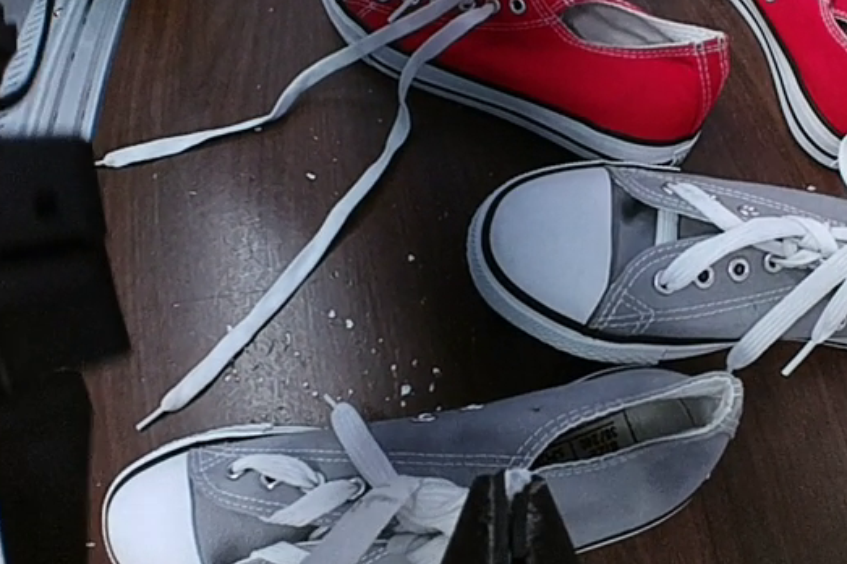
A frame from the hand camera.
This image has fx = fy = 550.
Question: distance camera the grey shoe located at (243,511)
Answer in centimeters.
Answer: The grey shoe located at (243,511) lies at roughly 15.4cm from the camera.

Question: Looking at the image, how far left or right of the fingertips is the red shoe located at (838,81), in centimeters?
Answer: The TCP must translate sideways to align with the red shoe located at (838,81), by 16.9cm right.

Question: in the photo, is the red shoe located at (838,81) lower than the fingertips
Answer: No.

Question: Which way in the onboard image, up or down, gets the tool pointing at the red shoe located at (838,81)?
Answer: To be aimed dead at the red shoe located at (838,81), I should move in my camera view up.

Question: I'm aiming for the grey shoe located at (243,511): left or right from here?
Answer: To reach the grey shoe located at (243,511), the hand has to go left.

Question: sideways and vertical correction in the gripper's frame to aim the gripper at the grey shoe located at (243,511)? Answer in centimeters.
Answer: To center the grey shoe located at (243,511) on the tool axis, the gripper moves 9.0cm left and 7.1cm down.

